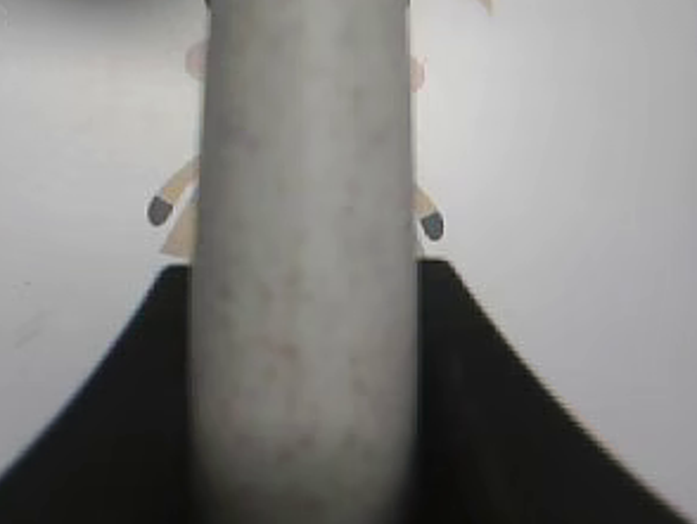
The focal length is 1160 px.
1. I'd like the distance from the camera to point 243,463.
0.088 meters
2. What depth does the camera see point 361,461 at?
0.088 meters
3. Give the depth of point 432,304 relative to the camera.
0.109 meters
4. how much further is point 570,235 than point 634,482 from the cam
0.191 meters
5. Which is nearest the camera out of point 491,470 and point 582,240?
Point 491,470
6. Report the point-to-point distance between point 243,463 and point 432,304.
0.028 meters
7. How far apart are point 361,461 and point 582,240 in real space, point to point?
0.195 meters
